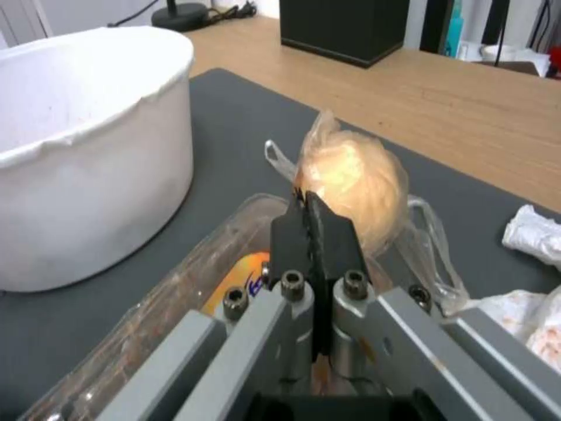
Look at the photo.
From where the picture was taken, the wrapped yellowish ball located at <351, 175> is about 187 millimeters away.
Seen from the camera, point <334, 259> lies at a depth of 99 millimeters.
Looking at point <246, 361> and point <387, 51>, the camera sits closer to point <246, 361>.
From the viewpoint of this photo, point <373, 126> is 331 millimeters away.
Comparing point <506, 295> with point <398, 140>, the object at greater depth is point <398, 140>.
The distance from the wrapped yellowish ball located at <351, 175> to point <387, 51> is 364 millimeters.
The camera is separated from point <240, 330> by 70 millimeters.
